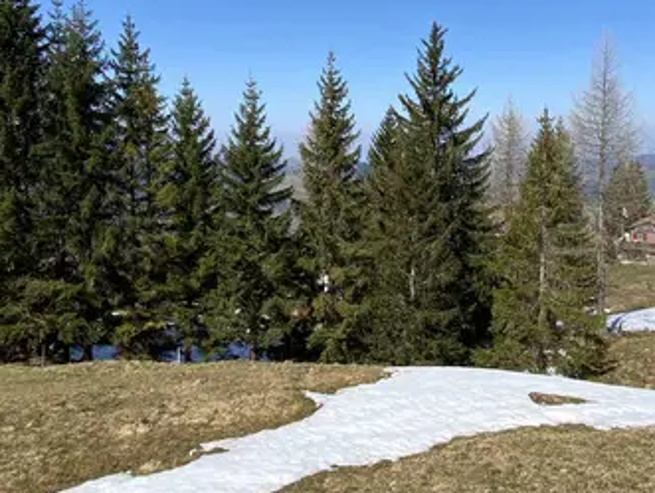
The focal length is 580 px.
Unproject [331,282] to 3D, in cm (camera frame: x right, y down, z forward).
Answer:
(28, 159, 2813)

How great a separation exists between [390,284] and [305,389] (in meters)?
9.35

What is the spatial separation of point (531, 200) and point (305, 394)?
11.1m

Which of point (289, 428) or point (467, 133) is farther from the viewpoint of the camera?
point (467, 133)

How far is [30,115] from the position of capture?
85.2ft

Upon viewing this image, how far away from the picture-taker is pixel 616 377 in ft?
74.2

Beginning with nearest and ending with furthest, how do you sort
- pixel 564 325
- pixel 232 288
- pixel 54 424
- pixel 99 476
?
pixel 99 476 < pixel 54 424 < pixel 564 325 < pixel 232 288

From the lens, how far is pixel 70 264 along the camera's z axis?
90.9 ft

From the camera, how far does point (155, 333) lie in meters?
29.3

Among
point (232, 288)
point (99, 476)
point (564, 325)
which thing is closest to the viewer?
point (99, 476)

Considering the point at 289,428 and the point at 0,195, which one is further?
the point at 0,195

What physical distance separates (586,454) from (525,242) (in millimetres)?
12188

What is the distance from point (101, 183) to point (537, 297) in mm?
19313

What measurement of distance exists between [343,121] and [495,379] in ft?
46.0

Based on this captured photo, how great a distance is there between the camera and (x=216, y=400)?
53.3 feet

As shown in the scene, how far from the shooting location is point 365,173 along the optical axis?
102 feet

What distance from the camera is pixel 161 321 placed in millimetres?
28112

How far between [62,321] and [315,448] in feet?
57.0

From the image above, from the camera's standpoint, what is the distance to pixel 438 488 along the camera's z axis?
978cm

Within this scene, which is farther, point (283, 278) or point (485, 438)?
point (283, 278)

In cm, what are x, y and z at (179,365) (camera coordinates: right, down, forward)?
(-524, 414, 2224)

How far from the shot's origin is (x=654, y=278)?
60767mm

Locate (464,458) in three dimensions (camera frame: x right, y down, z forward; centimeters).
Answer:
(257, 387, 1115)
